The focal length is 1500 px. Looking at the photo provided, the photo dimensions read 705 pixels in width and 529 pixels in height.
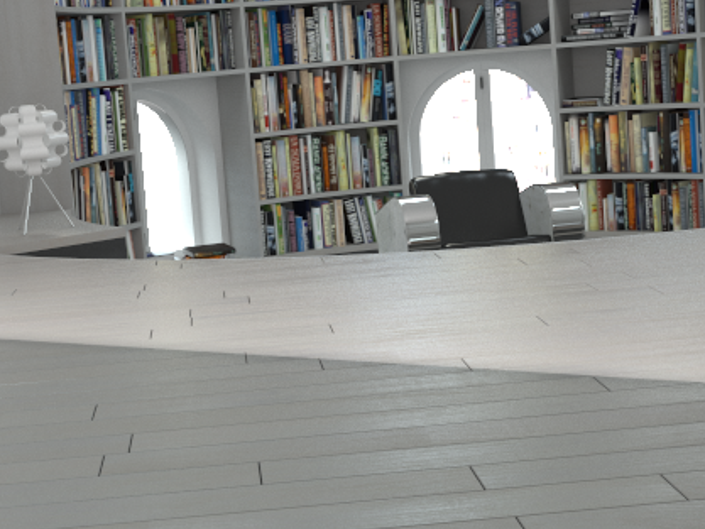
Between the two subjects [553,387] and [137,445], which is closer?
[137,445]

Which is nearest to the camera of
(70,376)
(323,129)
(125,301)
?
(70,376)

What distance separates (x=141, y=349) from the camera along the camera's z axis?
3442 millimetres

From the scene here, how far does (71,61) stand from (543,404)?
17.2 ft

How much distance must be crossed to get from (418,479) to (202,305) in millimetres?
1820

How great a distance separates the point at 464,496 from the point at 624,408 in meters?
0.54

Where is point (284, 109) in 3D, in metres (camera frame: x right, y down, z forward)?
(-0.40, -0.92, 8.80)

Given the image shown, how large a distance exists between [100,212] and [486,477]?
18.8 feet

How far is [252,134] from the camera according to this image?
8667 mm

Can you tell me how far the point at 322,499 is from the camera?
2194 mm

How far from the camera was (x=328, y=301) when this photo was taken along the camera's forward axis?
12.8 feet

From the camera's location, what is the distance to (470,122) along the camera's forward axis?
111ft

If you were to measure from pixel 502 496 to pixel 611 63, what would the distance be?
22.3 ft

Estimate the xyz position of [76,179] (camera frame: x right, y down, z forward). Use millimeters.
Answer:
(-1387, -425, 7469)

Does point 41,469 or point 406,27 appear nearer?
point 41,469

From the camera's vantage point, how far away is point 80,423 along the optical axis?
2.76 metres

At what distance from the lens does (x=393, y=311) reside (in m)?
3.69

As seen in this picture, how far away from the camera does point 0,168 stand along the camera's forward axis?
278 inches

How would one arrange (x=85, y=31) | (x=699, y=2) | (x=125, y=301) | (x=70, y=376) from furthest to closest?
(x=699, y=2) > (x=85, y=31) > (x=125, y=301) > (x=70, y=376)

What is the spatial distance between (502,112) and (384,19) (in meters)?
25.1

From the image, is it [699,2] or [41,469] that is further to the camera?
[699,2]

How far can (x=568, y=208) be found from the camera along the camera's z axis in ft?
22.3

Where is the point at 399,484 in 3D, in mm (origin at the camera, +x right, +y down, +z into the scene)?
(69, 326, 2243)
